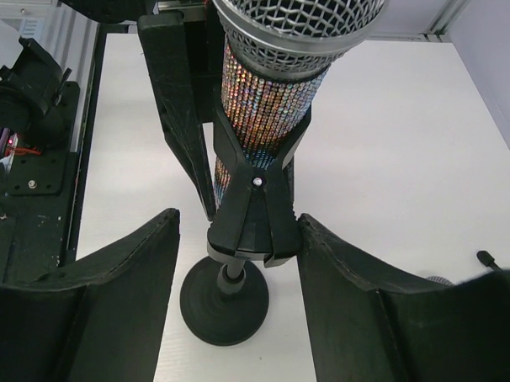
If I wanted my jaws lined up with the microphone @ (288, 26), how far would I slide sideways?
Right by 15 millimeters.
